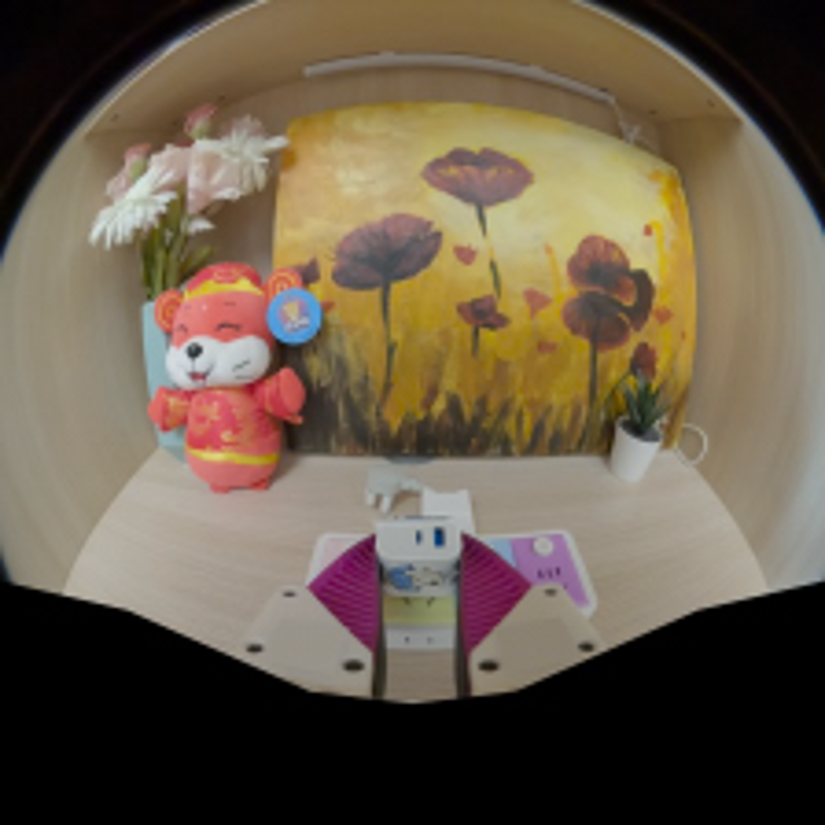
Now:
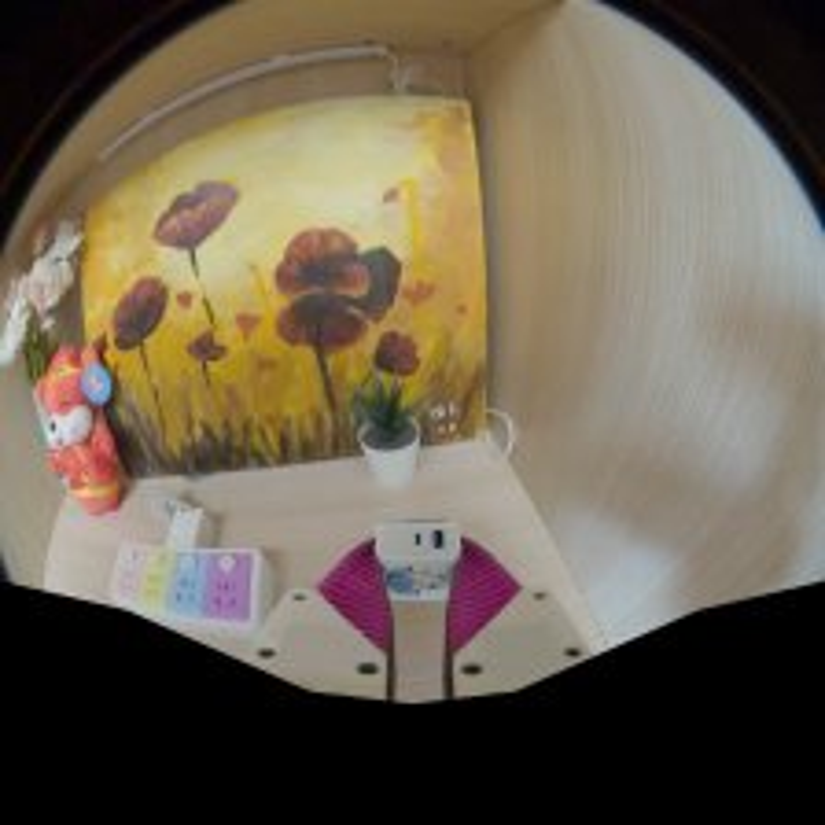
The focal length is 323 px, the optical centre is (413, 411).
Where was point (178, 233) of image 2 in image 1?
[461, 185]
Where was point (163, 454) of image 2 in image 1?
[370, 427]
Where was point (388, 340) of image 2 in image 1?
[640, 349]
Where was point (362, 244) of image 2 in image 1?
[632, 263]
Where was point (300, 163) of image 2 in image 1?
[584, 176]
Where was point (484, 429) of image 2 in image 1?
[677, 441]
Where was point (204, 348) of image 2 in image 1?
[481, 312]
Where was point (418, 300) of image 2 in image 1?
[662, 320]
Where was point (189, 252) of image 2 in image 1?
[476, 209]
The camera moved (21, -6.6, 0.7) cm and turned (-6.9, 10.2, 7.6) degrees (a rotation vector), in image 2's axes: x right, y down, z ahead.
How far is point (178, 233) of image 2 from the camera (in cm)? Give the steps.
In image 1: (461, 185)
Lens distortion: too large to triangulate
Estimated depth ≈ 21.7 cm
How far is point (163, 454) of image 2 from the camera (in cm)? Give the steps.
In image 1: (370, 427)
Lens distortion: too large to triangulate
Estimated depth ≈ 30.9 cm
